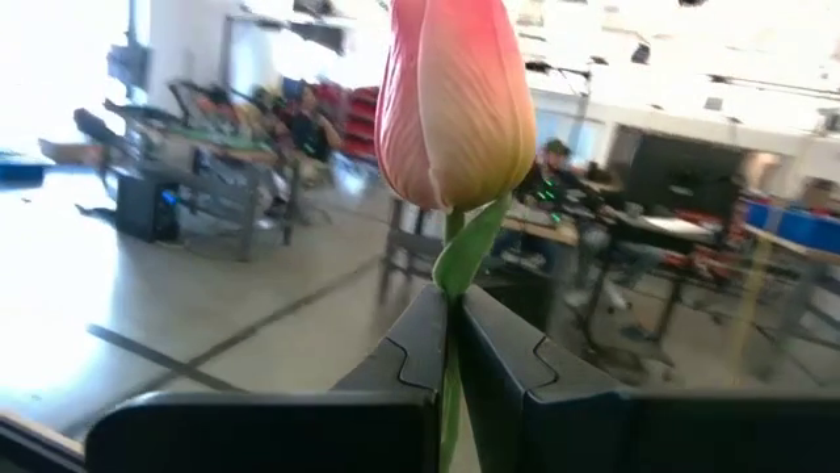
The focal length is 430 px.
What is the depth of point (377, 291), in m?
3.253
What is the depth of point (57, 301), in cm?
237.4
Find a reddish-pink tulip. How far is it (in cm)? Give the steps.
Location: (456, 122)
Edges: (378, 105), (532, 105)
Apparent size = 532 - 378 = 154 px
Actual size ~ 3.5 cm
Depth = focal length * actual size / apparent size = 430 * 3.5 / 154 = 9.8 cm
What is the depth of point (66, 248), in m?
3.022
